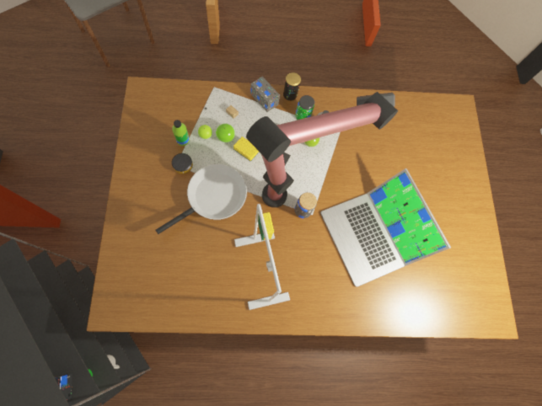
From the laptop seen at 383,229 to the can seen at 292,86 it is 0.7 metres.
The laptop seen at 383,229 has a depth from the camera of 1.5 metres.
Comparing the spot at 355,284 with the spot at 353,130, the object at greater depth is the spot at 353,130.
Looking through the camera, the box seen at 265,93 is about 1.6 metres away.
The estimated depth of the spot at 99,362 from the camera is 1.6 metres.
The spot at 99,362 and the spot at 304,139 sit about 1.4 metres from each other.
